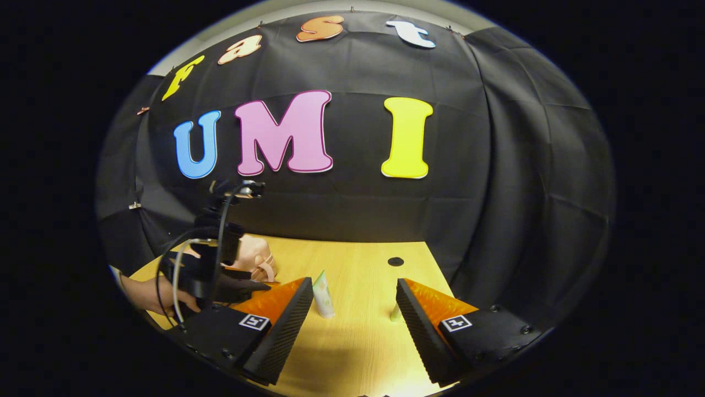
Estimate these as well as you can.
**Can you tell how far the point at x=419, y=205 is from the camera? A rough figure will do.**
601 mm

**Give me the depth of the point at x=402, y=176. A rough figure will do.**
557 mm

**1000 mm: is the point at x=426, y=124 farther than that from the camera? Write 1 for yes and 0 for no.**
0

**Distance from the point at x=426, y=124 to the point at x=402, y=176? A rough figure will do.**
221 mm

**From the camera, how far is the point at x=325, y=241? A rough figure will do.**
703 mm

